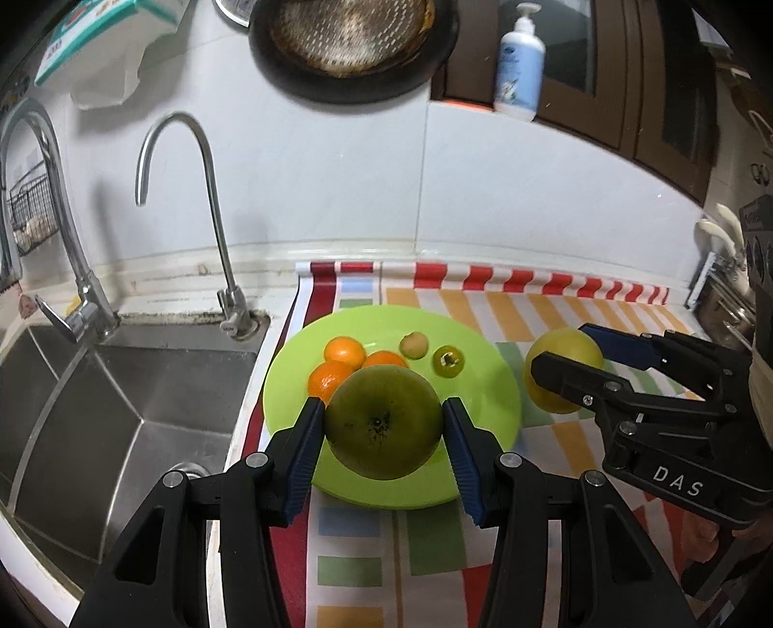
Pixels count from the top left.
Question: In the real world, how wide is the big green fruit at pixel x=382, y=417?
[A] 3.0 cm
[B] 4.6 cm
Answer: B

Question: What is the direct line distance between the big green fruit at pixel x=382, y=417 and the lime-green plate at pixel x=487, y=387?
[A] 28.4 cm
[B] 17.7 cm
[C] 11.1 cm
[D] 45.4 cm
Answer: B

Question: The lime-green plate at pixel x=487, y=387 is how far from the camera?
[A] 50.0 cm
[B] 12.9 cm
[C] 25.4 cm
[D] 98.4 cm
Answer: C

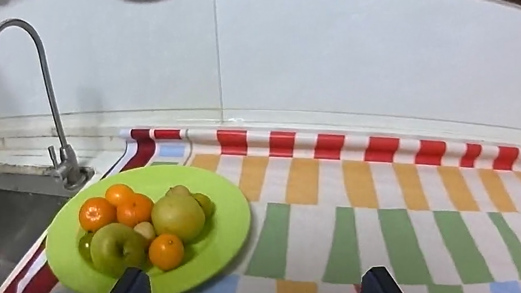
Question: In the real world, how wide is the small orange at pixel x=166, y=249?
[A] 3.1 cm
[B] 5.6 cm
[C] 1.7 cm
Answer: A

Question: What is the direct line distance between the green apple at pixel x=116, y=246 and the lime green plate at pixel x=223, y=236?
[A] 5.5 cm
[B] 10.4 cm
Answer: B

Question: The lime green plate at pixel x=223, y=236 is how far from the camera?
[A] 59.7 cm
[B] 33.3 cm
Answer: B

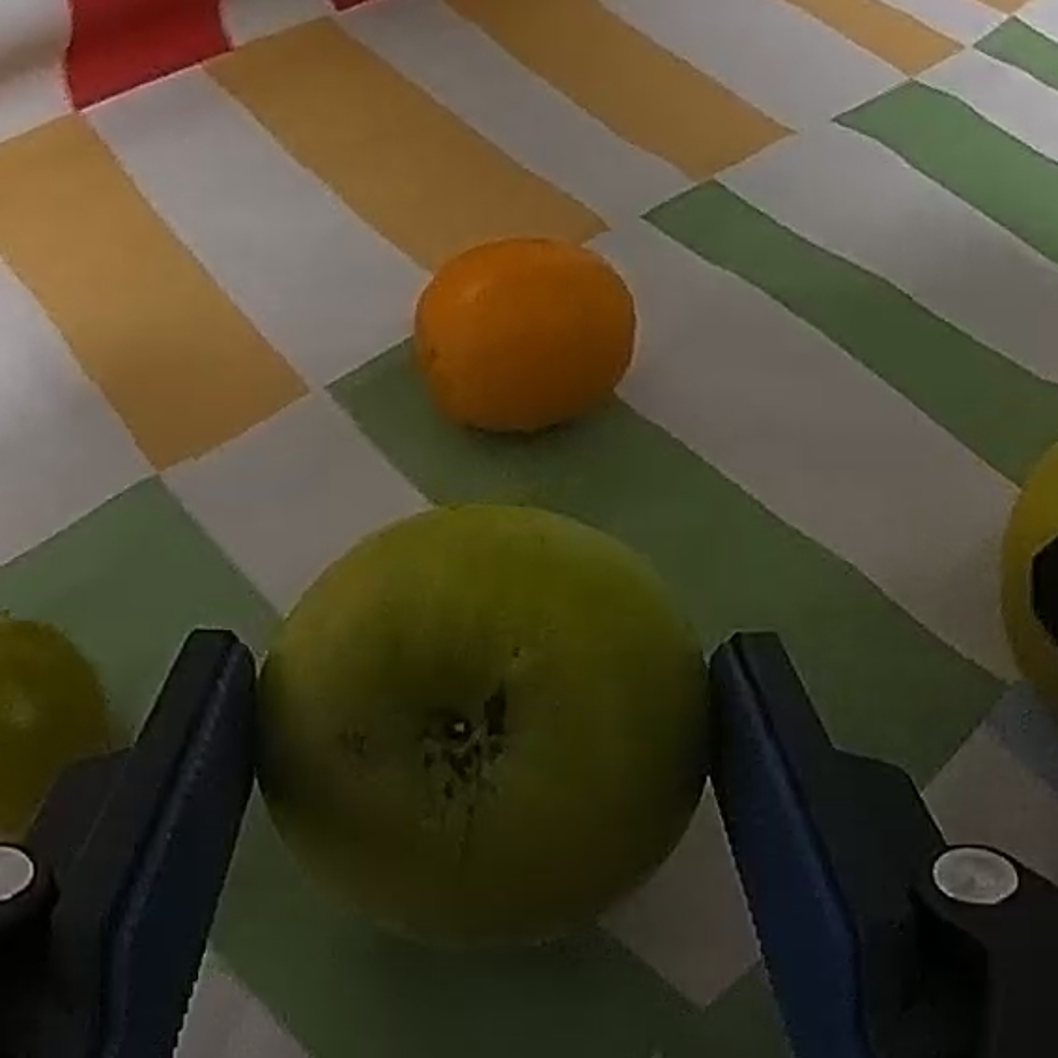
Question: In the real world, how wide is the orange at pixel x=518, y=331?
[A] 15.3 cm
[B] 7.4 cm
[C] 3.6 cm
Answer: C

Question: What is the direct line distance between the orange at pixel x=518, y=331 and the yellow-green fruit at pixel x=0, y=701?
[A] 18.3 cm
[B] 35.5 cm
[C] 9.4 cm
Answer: C

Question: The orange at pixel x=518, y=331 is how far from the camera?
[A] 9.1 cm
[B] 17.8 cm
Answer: B

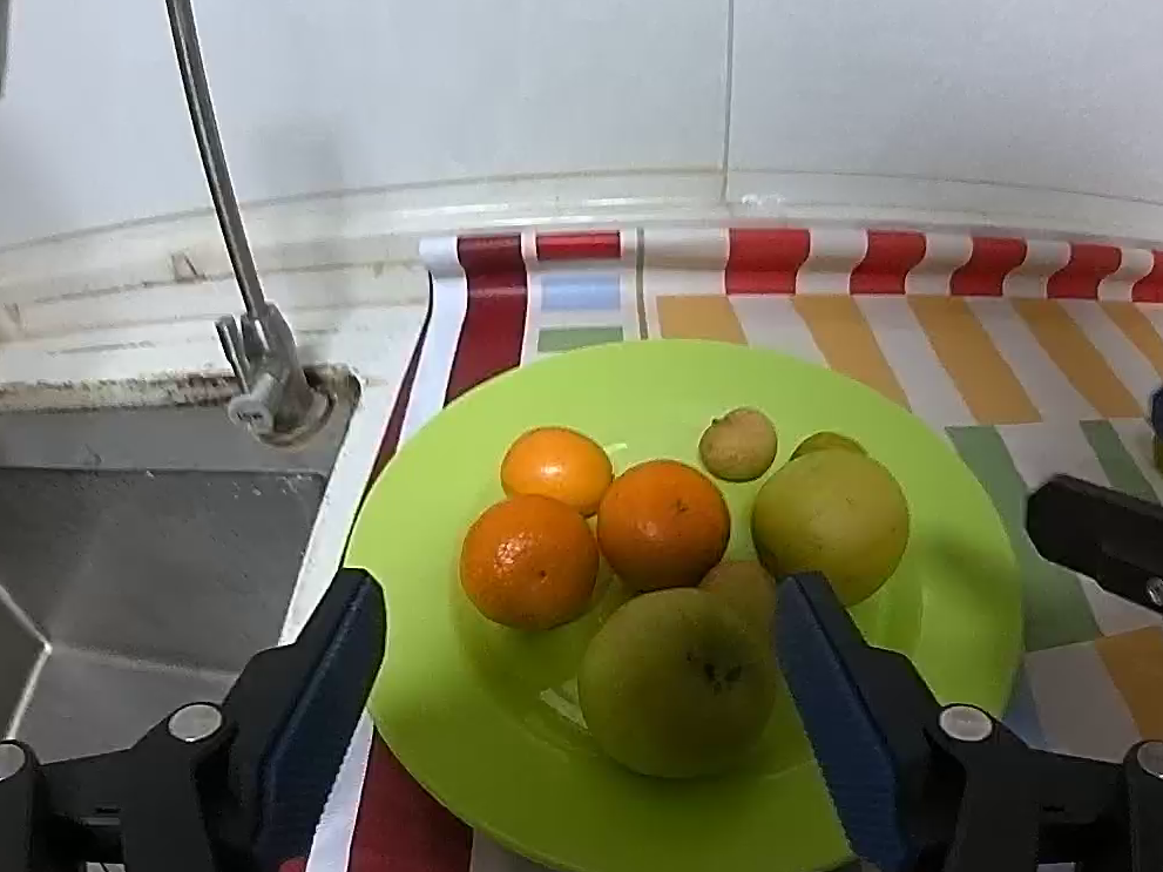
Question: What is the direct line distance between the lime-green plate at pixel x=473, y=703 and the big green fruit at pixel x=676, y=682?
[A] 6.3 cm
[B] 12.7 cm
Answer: A

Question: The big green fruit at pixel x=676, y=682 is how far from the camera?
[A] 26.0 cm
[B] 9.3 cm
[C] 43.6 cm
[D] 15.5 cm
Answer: D

